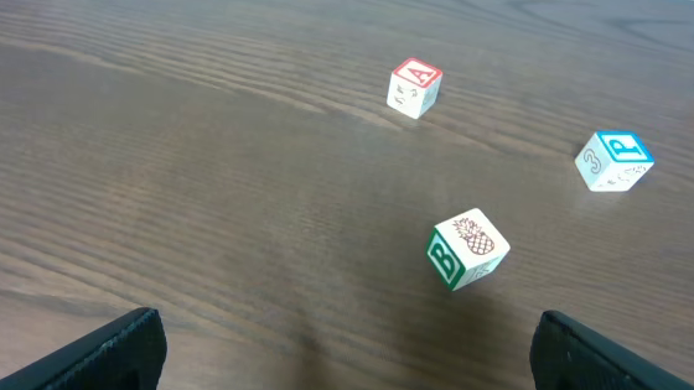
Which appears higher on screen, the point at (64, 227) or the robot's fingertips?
The point at (64, 227).
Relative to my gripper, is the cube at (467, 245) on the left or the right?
Right.
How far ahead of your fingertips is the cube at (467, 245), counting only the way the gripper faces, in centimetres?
10.6 centimetres.
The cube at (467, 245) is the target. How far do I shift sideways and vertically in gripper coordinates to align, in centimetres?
Right: 6.5 centimetres and down: 4.8 centimetres.
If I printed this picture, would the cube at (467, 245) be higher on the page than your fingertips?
Yes.
